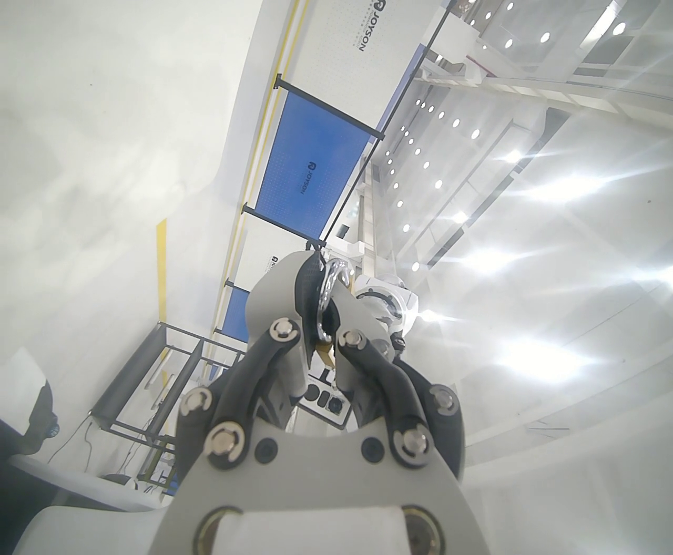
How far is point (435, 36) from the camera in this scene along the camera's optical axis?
1994 mm

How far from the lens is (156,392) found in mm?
2720

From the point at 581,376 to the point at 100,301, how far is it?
4196 millimetres

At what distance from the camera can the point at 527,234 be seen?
3950 millimetres

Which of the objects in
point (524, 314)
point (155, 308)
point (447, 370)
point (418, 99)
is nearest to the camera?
point (155, 308)

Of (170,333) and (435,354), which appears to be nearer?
(170,333)

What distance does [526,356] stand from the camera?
125.80 inches

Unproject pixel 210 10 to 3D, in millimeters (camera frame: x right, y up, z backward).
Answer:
(-106, 241, -207)

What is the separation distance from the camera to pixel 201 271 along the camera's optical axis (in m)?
2.735

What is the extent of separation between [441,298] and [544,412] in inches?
118.31

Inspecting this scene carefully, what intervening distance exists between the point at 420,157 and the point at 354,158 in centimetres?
642.0

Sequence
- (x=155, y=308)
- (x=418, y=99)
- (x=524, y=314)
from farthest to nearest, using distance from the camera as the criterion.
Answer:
(x=418, y=99) > (x=524, y=314) > (x=155, y=308)

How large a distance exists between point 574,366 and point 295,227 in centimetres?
366.2

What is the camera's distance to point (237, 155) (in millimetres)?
2368

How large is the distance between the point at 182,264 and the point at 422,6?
2.921m

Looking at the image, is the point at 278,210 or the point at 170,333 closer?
the point at 170,333

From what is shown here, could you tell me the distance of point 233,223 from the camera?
324.1 centimetres

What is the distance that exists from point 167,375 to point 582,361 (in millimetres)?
4661

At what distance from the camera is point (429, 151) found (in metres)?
7.770

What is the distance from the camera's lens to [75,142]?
0.151 metres

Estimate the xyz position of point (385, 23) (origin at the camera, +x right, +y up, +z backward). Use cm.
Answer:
(49.3, 213.4, -197.9)

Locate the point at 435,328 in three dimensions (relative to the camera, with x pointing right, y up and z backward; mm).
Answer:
(2261, -1065, -5197)

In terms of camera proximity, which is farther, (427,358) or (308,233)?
(427,358)
